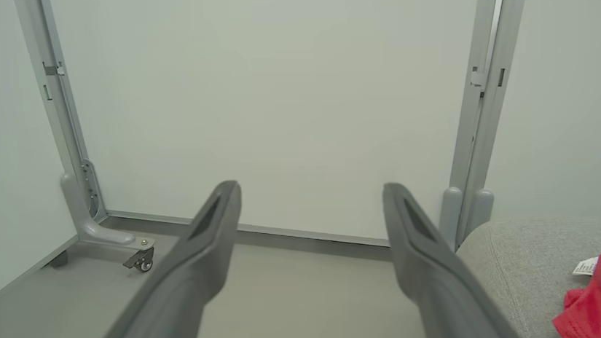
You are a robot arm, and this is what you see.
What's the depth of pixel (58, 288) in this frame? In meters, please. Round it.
0.88 m
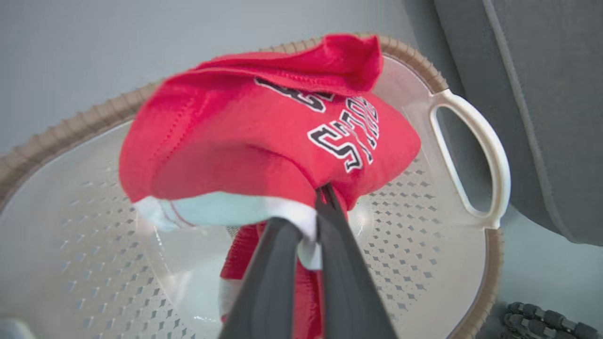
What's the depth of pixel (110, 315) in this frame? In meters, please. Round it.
0.15 m
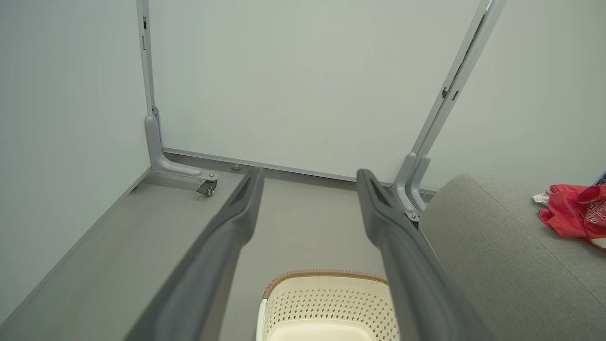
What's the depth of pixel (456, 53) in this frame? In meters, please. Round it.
0.74 m
